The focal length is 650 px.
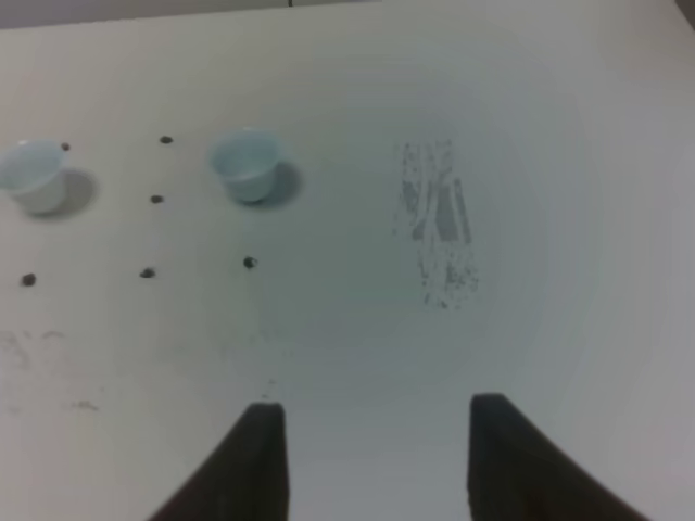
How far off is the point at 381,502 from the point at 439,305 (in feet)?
0.444

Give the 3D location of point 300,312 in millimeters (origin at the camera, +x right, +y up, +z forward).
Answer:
(-30, -31, 436)

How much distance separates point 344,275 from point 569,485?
370 mm

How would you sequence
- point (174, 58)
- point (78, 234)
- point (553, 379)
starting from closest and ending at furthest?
point (553, 379) < point (78, 234) < point (174, 58)

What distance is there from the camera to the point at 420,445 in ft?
1.211

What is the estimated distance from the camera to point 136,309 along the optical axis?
0.447m

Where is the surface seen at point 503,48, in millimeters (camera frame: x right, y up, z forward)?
(148, 204, 618)

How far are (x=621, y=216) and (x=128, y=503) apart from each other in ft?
1.221

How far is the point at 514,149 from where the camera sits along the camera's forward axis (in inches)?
20.68

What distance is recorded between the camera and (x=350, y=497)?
1.158 feet

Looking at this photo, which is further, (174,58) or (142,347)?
(174,58)

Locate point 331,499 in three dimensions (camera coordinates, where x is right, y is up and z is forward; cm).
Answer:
(-0.8, -12.6, 35.3)

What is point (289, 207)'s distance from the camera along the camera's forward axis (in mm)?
500

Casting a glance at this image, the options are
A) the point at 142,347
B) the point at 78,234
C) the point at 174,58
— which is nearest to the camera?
the point at 142,347

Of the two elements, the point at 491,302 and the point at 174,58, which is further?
the point at 174,58

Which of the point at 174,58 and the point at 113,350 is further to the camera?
the point at 174,58

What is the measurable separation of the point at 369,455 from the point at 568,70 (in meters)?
0.401

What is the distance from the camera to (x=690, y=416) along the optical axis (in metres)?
0.369

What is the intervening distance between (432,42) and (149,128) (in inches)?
10.96

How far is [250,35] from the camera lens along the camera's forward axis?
666mm

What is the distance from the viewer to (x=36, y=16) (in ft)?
2.332

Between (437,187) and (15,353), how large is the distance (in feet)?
1.041

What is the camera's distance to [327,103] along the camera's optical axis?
582 millimetres
